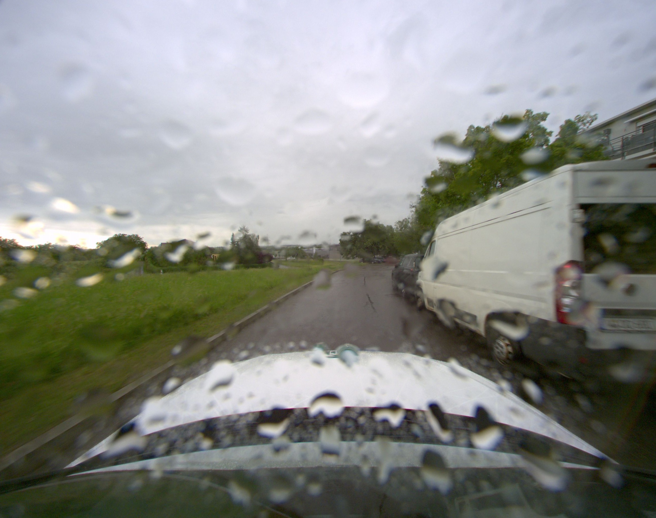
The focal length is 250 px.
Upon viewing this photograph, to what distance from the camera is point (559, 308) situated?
2.42 metres

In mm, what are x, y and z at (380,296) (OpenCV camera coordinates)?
(1926, 1556, 9996)

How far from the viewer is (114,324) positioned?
429 cm

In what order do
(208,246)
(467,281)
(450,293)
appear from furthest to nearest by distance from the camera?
(208,246) > (450,293) > (467,281)

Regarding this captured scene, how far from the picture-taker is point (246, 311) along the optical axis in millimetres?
6700

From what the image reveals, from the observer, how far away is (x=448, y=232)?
5.03m

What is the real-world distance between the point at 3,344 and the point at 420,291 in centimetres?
749

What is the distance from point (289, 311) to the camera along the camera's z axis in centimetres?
726

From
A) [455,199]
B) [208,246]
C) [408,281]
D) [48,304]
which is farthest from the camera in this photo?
[208,246]

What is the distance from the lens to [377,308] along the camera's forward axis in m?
7.49

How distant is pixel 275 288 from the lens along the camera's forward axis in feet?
38.3

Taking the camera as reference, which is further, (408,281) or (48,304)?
(408,281)

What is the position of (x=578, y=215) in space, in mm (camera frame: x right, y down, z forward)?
(2460, -413, 2452)

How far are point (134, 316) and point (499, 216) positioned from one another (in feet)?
21.3

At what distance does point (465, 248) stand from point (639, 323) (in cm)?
214

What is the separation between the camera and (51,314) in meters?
4.81

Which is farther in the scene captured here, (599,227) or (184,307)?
(184,307)

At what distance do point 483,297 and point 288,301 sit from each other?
21.8ft

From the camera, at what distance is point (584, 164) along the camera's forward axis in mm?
2497

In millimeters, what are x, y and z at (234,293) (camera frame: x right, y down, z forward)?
(-3498, 1252, 8744)

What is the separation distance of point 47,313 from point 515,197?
8.53m

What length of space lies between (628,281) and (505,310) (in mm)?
1084

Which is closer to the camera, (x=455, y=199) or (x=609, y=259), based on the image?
(x=609, y=259)
